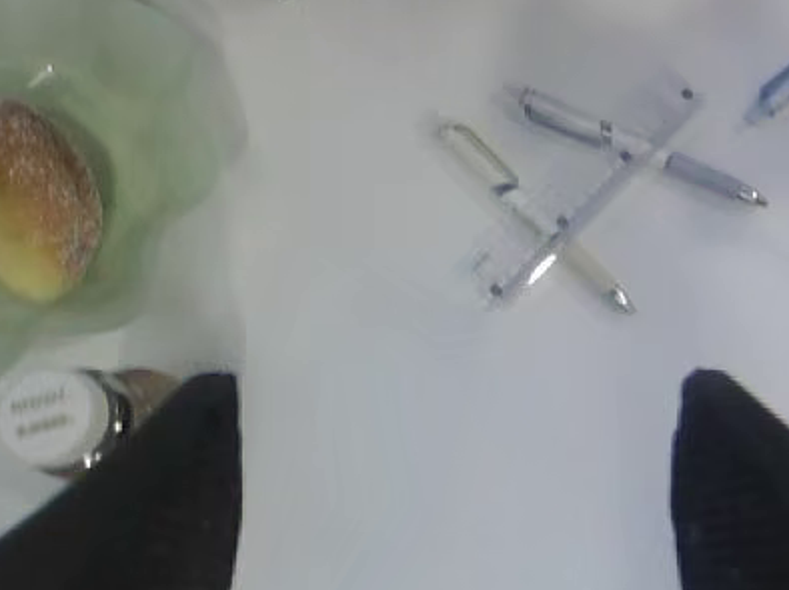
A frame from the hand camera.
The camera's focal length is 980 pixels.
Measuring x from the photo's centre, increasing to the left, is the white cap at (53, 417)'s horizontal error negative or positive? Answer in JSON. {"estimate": "positive"}
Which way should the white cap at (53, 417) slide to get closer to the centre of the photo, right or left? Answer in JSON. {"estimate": "right"}
